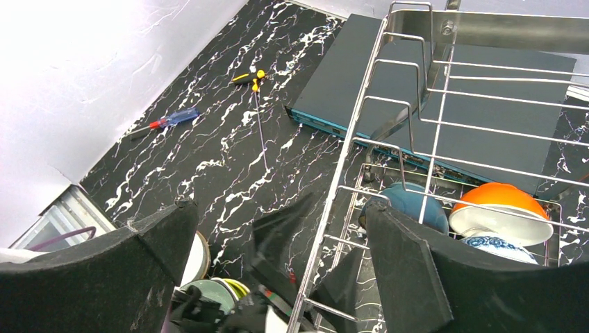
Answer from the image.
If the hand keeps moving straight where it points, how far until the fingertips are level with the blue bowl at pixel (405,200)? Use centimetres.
Still 13.7 centimetres.
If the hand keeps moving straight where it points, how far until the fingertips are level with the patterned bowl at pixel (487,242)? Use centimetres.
Still 8.2 centimetres.
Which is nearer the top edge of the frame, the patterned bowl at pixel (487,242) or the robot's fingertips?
The robot's fingertips are closer to the top edge than the patterned bowl at pixel (487,242).
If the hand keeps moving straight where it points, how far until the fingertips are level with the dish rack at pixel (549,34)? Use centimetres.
Still 12.4 centimetres.
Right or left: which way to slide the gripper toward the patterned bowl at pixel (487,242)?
Right.
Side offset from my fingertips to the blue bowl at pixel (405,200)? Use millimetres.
About 155 millimetres to the right.
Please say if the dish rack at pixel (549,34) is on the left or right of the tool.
I'm going with right.
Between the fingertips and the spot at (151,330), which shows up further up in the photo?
In the photo, the fingertips appear further up.
